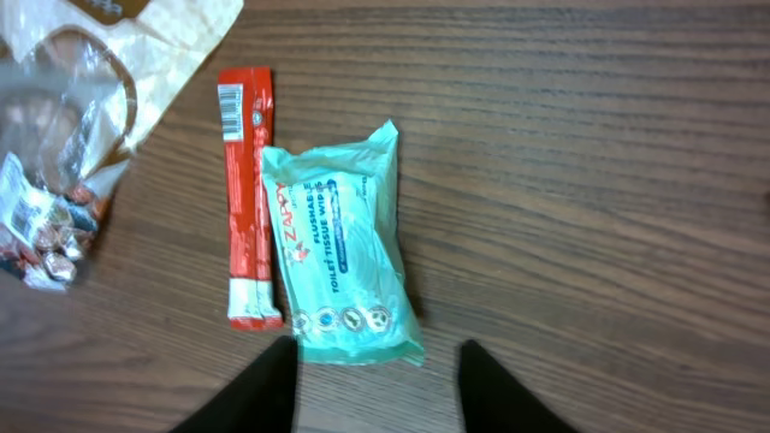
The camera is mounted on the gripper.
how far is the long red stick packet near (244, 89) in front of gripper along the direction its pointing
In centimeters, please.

That'd be 16.2 centimeters.

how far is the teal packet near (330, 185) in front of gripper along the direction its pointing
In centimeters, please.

That'd be 11.6 centimeters.

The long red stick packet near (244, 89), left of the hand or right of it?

The long red stick packet near (244, 89)? left.

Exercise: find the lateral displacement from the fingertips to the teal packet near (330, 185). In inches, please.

Something like 1.1 inches left.

